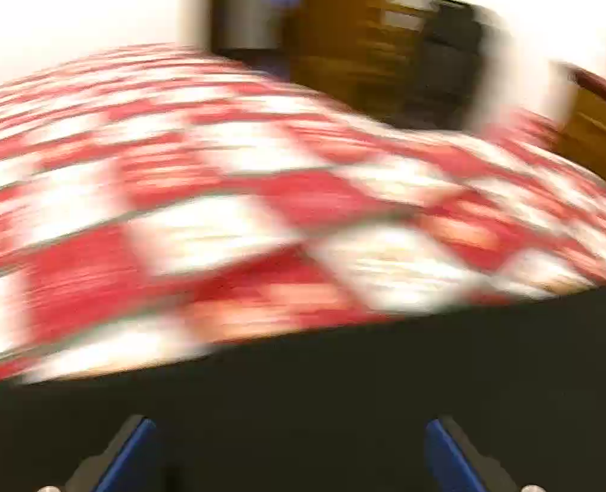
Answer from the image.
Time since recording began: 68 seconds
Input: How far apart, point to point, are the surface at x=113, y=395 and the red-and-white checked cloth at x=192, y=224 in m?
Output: 0.159
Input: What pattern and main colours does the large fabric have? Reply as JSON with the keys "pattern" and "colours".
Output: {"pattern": "checked", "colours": ["red", "white"]}
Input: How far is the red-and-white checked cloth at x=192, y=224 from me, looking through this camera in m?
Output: 0.266
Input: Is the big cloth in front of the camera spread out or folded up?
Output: Spread out
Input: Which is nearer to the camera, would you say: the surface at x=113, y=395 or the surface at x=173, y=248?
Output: surface at x=113, y=395
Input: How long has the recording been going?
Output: The recording has been going for 68 seconds.
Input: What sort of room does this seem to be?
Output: Probably a bedroom
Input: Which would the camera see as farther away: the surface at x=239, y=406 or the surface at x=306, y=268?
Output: surface at x=306, y=268
